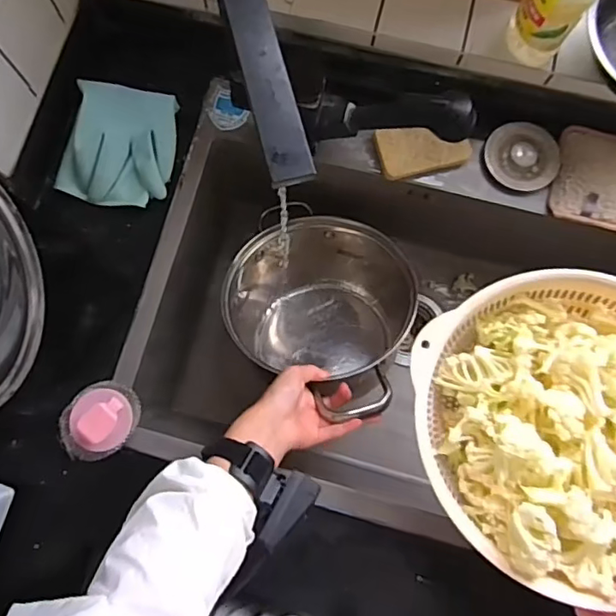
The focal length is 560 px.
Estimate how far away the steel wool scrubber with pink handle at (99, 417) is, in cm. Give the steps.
Opposite edges: (58, 420), (139, 420)
Physical size ≈ 8.4 cm
Size in the image = 139 - 58 = 81 px
Distance from the camera = focal length * physical size / size in the image = 560 * 8.4 / 81 = 58.1 cm
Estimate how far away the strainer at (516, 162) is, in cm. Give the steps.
Opposite edges: (481, 158), (560, 158)
Physical size ≈ 9.4 cm
Size in the image = 560 - 481 = 79 px
Distance from the camera = focal length * physical size / size in the image = 560 * 9.4 / 79 = 66.6 cm
